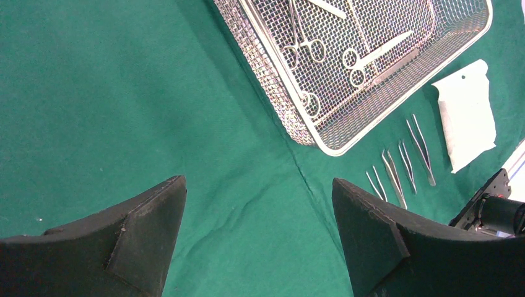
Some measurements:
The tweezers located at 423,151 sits 43.9 centimeters from the camera.
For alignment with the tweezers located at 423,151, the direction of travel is right.
